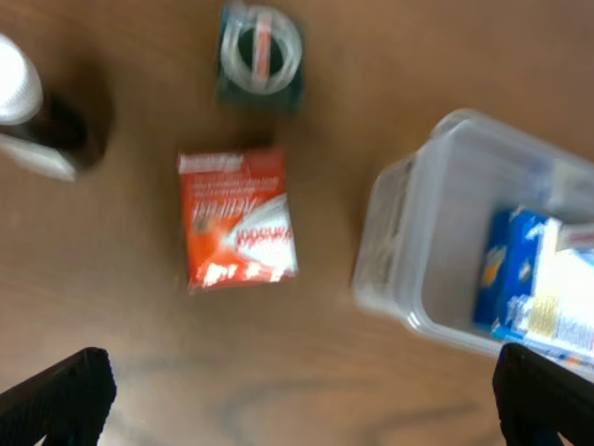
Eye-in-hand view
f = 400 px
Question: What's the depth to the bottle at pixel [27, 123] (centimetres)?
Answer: 18.2 cm

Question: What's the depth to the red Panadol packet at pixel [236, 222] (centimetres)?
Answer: 25.5 cm

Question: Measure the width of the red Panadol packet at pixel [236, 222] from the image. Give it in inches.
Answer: 2.6 in

